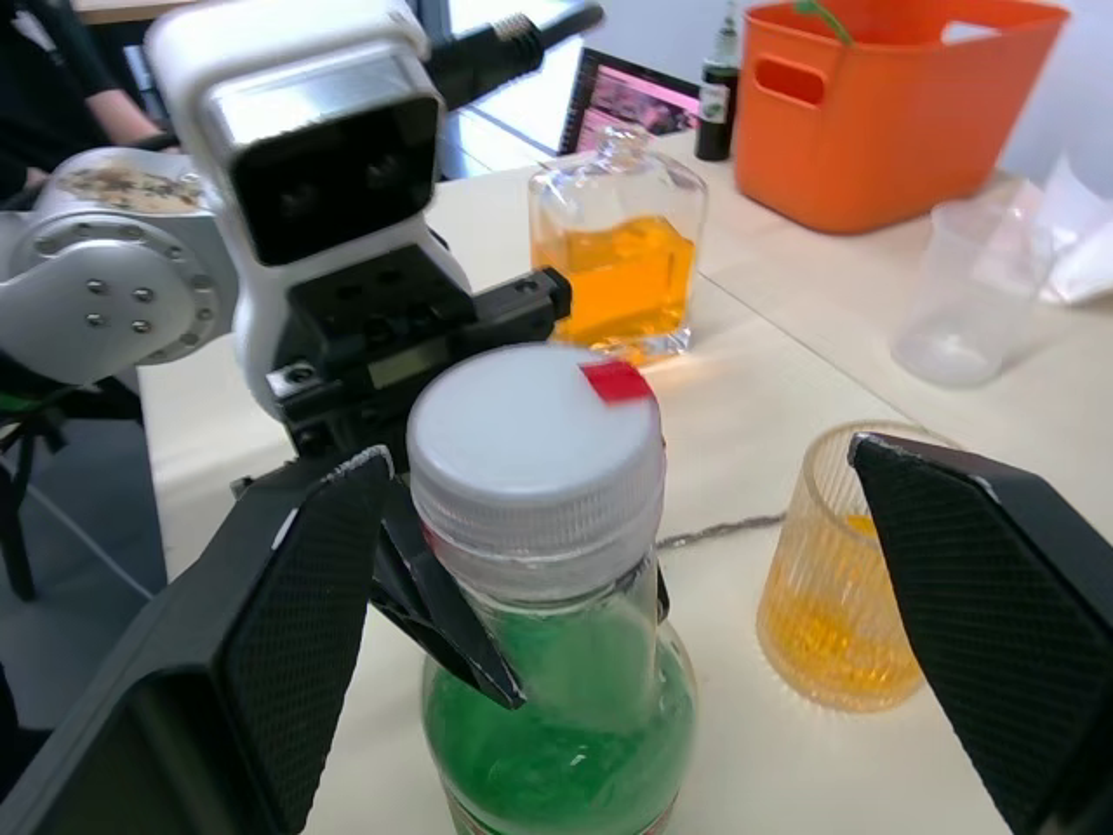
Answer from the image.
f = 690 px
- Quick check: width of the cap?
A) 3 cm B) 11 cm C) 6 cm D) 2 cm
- A)
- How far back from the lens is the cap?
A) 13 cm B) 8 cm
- B)
